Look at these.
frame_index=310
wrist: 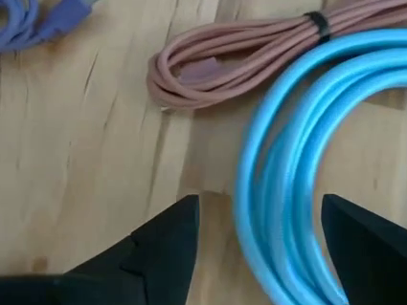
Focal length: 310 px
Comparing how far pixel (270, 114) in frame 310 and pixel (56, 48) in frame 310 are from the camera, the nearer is pixel (270, 114) in frame 310.
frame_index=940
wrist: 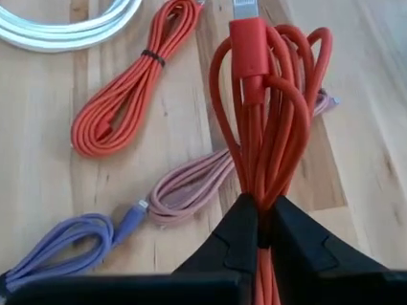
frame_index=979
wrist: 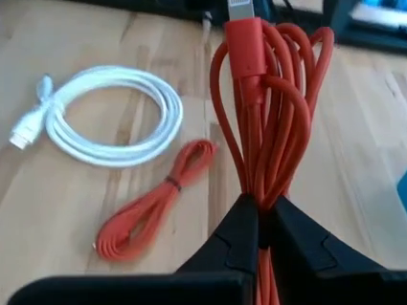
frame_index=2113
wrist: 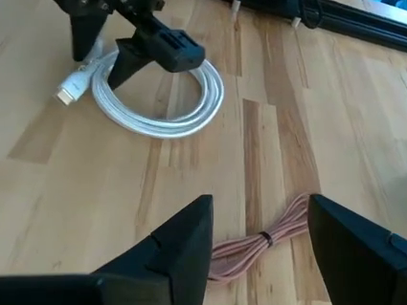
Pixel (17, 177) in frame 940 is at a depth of 22 cm.
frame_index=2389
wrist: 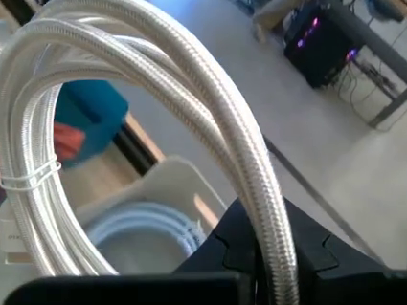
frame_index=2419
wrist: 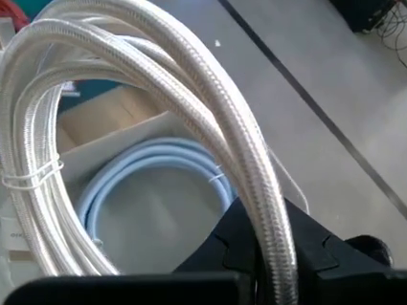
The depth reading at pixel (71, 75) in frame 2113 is 31 cm.
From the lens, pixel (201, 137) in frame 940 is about 23 cm away.
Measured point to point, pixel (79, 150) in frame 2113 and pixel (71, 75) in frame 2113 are 8 cm apart.
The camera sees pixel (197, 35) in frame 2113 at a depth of 44 cm.
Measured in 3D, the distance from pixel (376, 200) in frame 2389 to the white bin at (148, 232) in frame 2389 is 206 cm.
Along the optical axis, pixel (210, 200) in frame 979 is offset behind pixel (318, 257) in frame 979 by 25 cm.
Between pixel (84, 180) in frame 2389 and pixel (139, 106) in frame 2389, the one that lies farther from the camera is pixel (139, 106) in frame 2389.
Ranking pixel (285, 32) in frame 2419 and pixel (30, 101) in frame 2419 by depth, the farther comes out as pixel (285, 32) in frame 2419.
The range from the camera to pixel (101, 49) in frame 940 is 26 cm.
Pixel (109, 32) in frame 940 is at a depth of 25 cm.
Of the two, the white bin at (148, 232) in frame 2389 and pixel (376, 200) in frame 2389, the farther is pixel (376, 200) in frame 2389.
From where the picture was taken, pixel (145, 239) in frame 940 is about 20 cm away.
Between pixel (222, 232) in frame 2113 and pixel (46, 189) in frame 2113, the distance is 15 cm.
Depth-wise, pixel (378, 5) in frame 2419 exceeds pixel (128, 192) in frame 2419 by 192 cm.
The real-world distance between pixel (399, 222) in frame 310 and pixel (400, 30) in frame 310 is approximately 8 cm.
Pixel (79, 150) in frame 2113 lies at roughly 30 cm from the camera.
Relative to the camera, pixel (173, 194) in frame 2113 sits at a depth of 29 cm.
